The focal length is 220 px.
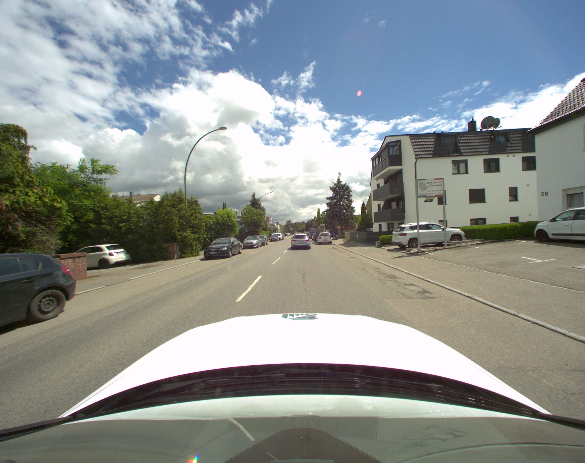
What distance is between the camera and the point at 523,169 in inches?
819

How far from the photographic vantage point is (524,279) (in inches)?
228

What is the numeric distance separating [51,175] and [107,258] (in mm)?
5712

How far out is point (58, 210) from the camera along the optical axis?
8159mm

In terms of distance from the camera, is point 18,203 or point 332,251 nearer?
point 18,203

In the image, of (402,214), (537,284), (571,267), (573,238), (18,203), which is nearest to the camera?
(537,284)

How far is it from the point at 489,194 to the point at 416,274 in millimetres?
19757

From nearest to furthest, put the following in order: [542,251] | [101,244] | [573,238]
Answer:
1. [542,251]
2. [573,238]
3. [101,244]

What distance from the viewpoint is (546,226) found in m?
10.3

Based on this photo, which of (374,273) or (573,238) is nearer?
(374,273)

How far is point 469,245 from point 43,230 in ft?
62.2

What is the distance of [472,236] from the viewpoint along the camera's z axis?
1405 cm

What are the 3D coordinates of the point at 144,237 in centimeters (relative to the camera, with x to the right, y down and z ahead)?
(-1103, 56, 1587)

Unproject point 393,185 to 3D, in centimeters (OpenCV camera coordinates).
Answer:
(1035, -476, 2339)

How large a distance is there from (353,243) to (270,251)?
401 inches

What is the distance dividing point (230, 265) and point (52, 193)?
7.29m

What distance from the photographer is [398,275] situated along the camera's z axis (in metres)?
7.55

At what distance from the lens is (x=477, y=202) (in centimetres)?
2076

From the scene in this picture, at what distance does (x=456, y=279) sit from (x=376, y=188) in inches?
1070

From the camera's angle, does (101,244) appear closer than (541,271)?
No

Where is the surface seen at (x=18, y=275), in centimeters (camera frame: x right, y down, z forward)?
(-555, 89, 437)

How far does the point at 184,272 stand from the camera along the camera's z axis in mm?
9773

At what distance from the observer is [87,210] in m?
10.4
